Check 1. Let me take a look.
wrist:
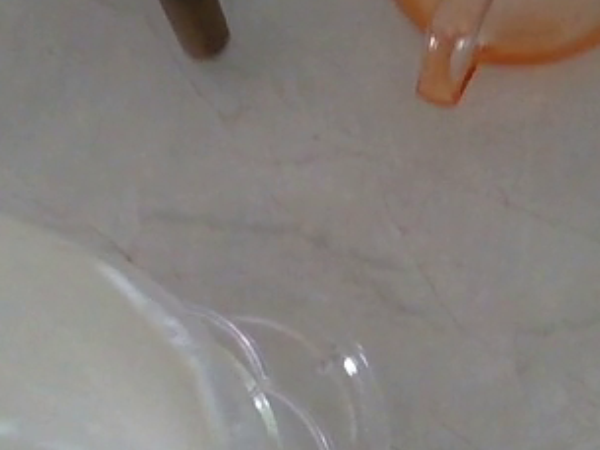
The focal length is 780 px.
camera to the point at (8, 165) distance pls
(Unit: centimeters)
It's 32.6 centimeters away.
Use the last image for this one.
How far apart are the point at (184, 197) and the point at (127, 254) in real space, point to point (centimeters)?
Around 3.3 centimeters, point to point.
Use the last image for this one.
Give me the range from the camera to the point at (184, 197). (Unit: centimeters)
The depth is 31.1 centimeters.
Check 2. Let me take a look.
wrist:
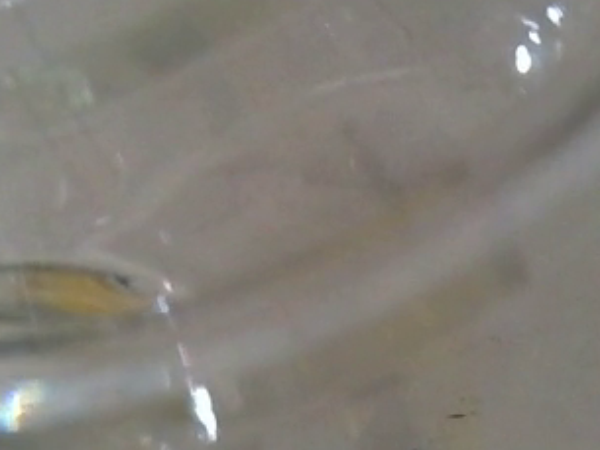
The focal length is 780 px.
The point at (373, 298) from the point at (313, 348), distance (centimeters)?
About 1.5 centimeters.
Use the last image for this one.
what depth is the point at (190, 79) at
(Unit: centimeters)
Somewhere near 17.4 centimeters.
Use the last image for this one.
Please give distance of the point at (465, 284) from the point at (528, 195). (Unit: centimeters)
Close to 2.2 centimeters.
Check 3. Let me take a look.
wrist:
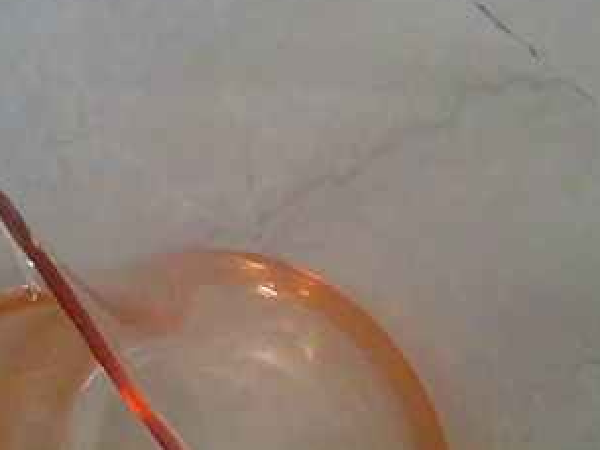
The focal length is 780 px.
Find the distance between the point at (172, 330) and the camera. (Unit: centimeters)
Close to 17.8 centimeters.
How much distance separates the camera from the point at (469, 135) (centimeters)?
Estimated at 16.6 centimeters.
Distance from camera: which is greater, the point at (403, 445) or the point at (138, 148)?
The point at (138, 148) is more distant.
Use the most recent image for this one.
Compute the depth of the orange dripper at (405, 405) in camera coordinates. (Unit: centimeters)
That's 16.1 centimeters.
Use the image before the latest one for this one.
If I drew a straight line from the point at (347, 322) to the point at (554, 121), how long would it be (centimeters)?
Looks like 5.6 centimeters.
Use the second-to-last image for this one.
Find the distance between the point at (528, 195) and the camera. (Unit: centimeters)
Roughly 14.7 centimeters.
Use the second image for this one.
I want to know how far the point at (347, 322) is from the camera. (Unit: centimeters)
The point at (347, 322) sits about 14.3 centimeters away.
